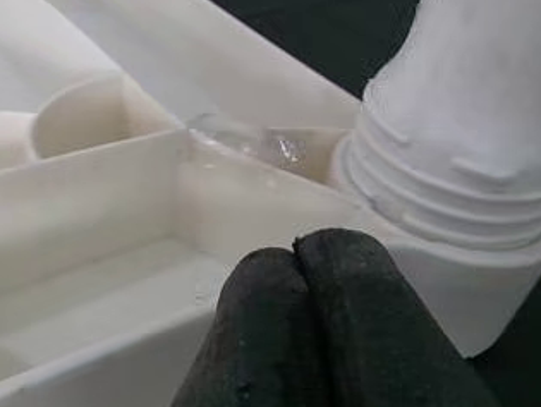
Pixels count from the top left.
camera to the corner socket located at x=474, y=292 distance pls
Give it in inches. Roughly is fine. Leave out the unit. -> 7
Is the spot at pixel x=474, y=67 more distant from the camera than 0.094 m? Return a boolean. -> true
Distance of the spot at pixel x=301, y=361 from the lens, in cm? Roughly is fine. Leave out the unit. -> 7
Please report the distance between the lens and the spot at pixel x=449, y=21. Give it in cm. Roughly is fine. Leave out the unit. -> 15
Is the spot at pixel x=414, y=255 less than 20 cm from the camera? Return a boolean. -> true
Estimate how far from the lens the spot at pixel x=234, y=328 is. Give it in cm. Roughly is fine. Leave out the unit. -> 7
